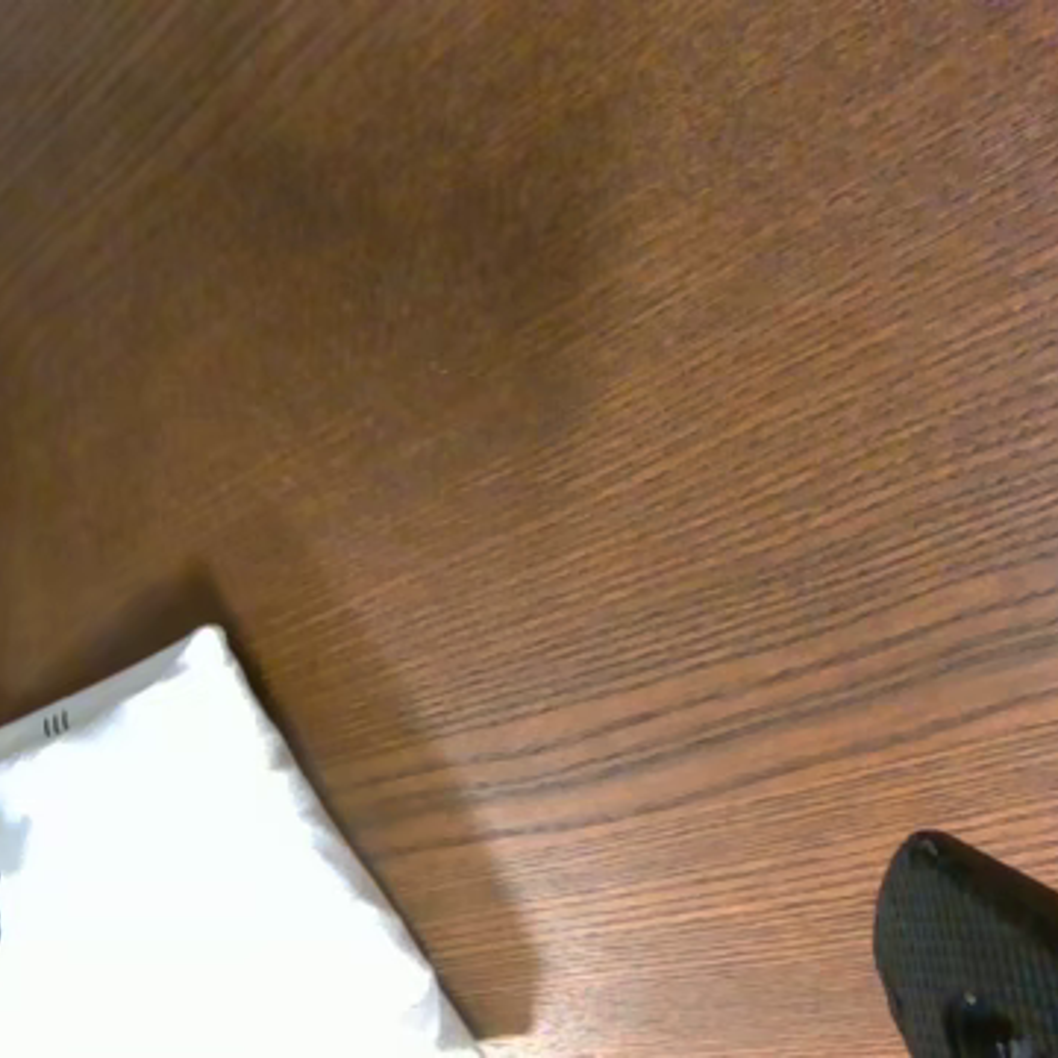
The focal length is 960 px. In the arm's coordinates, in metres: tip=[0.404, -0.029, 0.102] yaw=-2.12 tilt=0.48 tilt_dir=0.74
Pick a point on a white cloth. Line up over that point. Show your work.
White cloth: pixel (204, 938)
Going straight down, the gripper lands at: (686, 554)
Error right in the image ≈ -0.129 m
Error up in the image ≈ -0.140 m
Image right, in the arm's axes = (cos(yaw), sin(yaw)) = (cos(-2.12), sin(-2.12)) = (-0.522, -0.853)
Image up, in the arm's axes = (-sin(yaw), cos(yaw)) = (0.853, -0.522)
Move = error right * image right + error up * image up = -0.129 * (-0.522, -0.853) + (-0.140) * (0.853, -0.522) = (-0.052, 0.183) m
New position = tip + move = (0.404, -0.029) + (-0.052, 0.183) = (0.352, 0.154) m
Length of the move = sqrt((-0.052)^2 + 0.183^2) = 0.190 m
Lined up before the move (within 0.02 m)? 0.190 >= 0.02, so no
